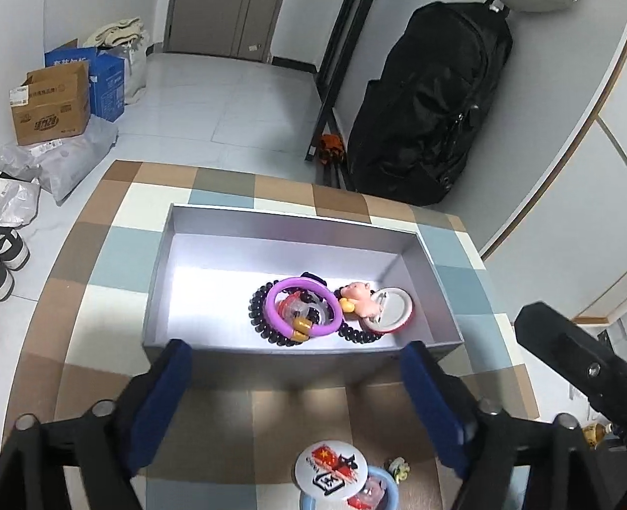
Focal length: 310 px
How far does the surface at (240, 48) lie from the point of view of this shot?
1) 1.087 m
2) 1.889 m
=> 2
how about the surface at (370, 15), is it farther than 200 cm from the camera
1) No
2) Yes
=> 1
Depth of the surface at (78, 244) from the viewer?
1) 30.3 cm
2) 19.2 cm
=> 2
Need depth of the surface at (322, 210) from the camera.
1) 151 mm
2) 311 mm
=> 2
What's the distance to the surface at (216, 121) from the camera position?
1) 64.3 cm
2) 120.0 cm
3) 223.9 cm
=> 2
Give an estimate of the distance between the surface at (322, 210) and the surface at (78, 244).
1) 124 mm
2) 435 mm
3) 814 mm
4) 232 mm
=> 4
